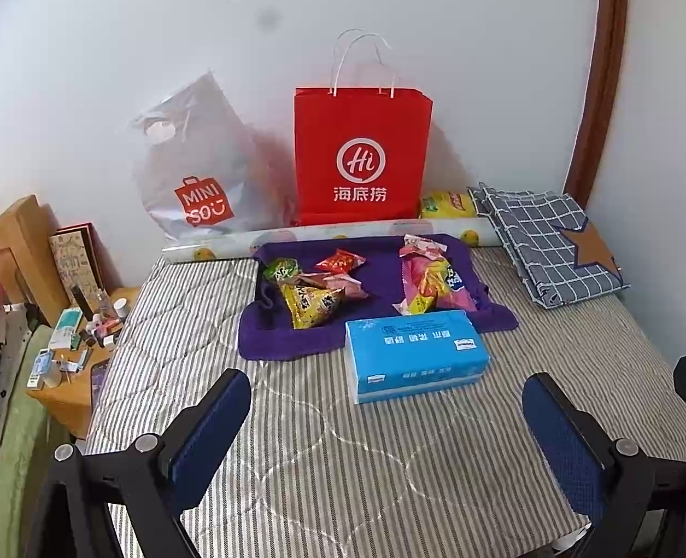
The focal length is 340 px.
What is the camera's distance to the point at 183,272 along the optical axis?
570mm

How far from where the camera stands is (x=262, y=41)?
51.5 centimetres

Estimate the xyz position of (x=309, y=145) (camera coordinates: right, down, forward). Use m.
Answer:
(-0.061, -0.226, 0.539)

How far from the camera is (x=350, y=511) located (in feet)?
0.896

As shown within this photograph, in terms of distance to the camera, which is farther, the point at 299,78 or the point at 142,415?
the point at 299,78

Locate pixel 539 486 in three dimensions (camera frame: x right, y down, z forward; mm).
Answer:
(207, 230, 270)

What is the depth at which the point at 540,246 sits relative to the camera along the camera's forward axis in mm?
566

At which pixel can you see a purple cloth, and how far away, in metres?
(282, 339), 0.412 metres

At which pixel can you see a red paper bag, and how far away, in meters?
(362,153), 0.552 meters

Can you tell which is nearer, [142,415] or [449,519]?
[449,519]

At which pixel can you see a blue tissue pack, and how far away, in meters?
[416,355], 0.357 meters

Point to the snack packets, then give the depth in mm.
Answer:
[310, 298], 447 mm

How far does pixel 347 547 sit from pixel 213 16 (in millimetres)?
826

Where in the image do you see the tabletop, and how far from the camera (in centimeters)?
[326,481], 30.0 centimeters

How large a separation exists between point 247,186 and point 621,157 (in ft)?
2.680

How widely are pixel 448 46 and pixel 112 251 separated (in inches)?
37.11

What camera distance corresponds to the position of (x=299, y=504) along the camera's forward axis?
0.279 meters

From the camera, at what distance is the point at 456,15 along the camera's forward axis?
1.616ft

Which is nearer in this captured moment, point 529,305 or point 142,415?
point 142,415

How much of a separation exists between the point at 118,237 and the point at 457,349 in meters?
0.834

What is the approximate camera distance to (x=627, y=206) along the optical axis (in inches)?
21.88

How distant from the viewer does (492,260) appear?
23.66 inches
